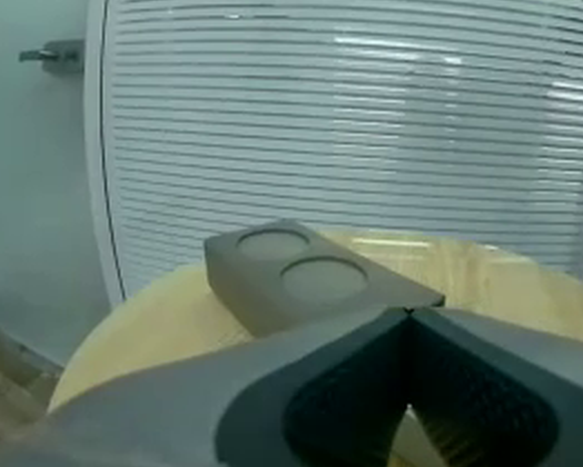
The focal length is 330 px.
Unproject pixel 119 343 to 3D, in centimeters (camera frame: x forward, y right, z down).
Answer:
(34.4, -17.1, 11.3)

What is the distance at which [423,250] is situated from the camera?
1.636ft

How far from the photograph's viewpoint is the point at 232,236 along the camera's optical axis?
15.89 inches

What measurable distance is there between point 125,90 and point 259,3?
34.3 centimetres

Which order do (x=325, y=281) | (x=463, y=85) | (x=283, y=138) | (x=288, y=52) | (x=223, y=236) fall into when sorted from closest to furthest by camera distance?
(x=325, y=281)
(x=223, y=236)
(x=463, y=85)
(x=288, y=52)
(x=283, y=138)

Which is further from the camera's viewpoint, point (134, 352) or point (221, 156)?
point (221, 156)

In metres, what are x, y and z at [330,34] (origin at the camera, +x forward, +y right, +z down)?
(0.522, 0.054, -0.347)

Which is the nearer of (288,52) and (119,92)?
(288,52)

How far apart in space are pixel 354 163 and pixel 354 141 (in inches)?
1.65

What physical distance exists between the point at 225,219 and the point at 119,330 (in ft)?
1.251

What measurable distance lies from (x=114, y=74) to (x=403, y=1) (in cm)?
61.8

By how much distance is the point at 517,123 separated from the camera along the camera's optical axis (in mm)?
492

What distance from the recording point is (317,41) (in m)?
0.533

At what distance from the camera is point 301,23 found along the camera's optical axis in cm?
52.8

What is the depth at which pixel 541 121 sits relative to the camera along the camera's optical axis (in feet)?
1.563

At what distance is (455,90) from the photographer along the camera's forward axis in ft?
1.642

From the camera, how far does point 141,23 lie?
611mm

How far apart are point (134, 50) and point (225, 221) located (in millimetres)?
403

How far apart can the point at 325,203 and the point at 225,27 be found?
1.273 ft

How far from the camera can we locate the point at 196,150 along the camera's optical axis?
67.7 centimetres

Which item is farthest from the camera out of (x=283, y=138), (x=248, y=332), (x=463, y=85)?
(x=283, y=138)

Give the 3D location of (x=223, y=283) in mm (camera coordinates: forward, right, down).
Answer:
(366, -69, 52)

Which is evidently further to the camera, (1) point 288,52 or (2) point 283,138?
(2) point 283,138
